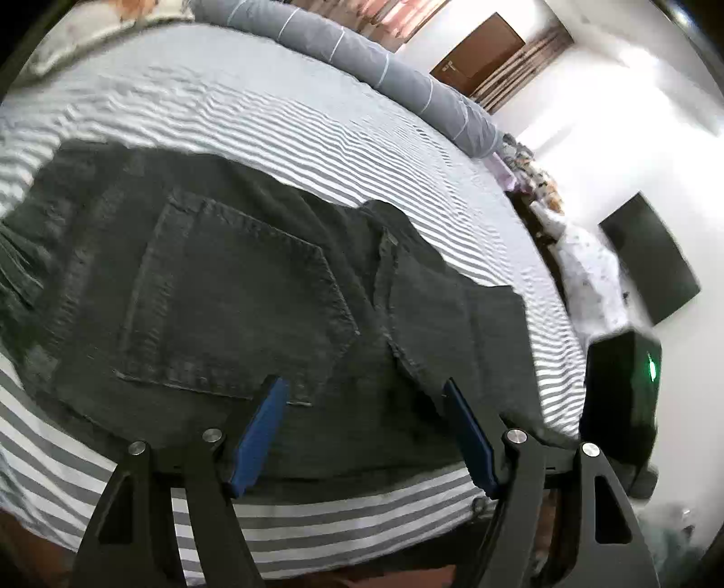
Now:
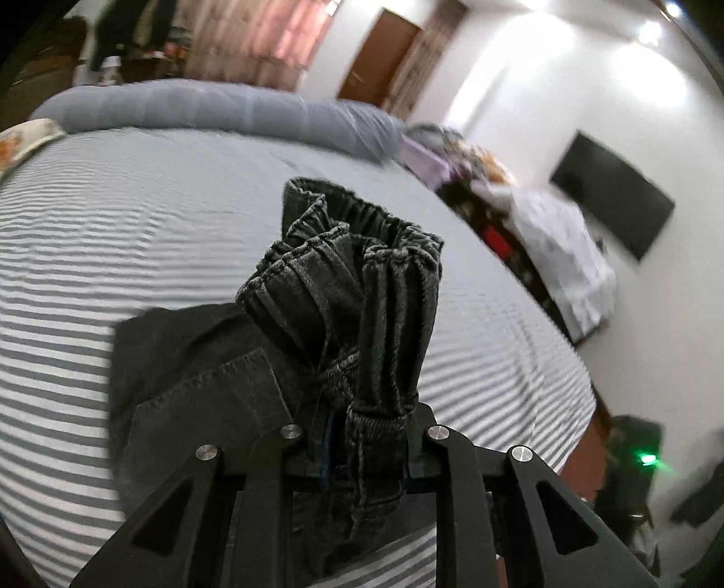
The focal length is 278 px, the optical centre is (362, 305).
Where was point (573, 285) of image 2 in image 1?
[593, 323]
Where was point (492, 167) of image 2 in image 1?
[553, 194]
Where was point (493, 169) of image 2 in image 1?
[554, 197]
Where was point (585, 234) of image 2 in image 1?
[616, 283]
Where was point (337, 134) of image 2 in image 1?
[450, 120]
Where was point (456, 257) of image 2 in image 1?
[528, 260]
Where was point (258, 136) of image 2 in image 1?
[385, 95]
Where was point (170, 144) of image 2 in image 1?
[319, 71]
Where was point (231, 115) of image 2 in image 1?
[368, 67]
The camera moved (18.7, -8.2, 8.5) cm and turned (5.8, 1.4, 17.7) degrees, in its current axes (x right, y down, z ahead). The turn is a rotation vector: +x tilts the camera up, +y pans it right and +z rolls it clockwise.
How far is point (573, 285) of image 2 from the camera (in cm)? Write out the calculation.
Same point in image 1: (593, 323)
Lens distortion: too large to triangulate
Estimated depth ≈ 116.7 cm
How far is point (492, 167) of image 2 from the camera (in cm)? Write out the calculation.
Same point in image 1: (553, 194)
Lens distortion: too large to triangulate
Estimated depth ≈ 172.8 cm
